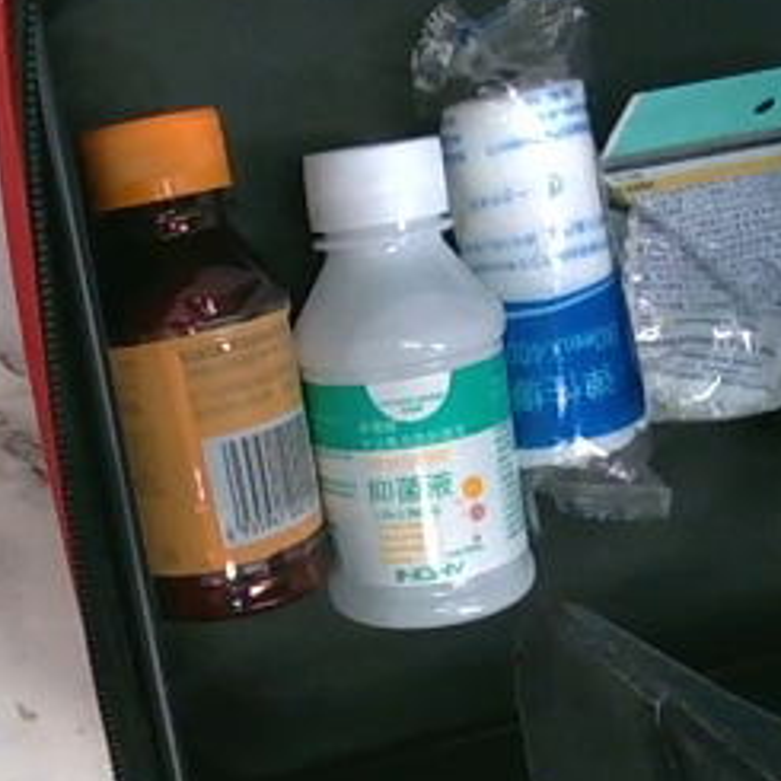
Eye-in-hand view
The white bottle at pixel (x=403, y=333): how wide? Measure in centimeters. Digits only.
4.1
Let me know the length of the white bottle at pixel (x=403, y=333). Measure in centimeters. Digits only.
9.9
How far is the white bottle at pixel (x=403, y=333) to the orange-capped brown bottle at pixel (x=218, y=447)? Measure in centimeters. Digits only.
4.4
